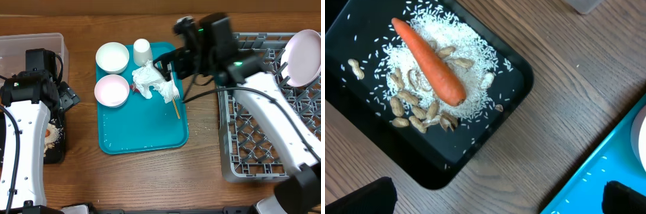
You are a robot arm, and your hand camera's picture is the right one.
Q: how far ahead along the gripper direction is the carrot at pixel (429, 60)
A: The carrot at pixel (429, 60) is 17.2 centimetres ahead.
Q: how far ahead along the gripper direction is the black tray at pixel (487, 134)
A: The black tray at pixel (487, 134) is 16.4 centimetres ahead.
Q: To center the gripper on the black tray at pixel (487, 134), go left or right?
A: Left, that's it.
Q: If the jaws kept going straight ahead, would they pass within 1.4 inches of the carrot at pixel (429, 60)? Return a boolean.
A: false
